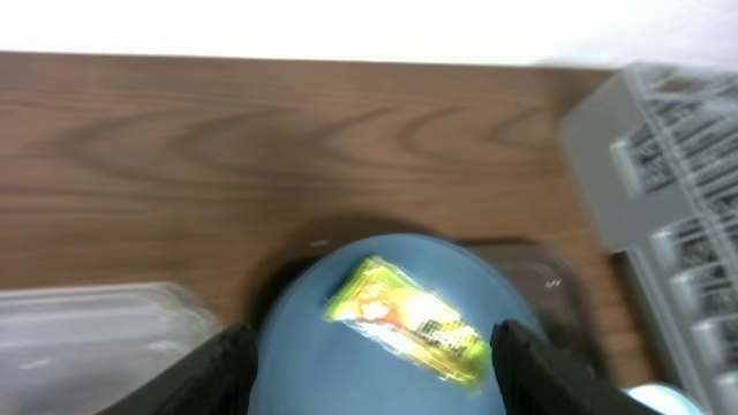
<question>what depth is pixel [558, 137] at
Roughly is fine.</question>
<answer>17 in</answer>
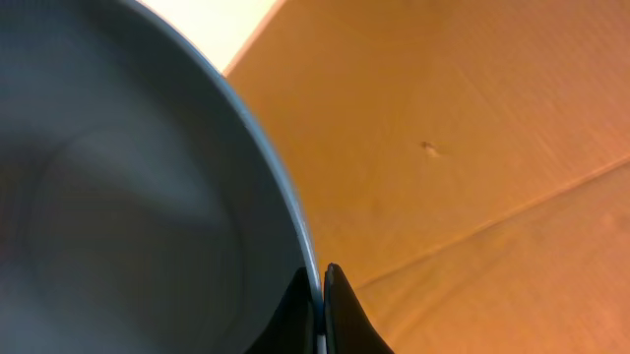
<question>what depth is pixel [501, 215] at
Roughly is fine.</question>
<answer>14 in</answer>
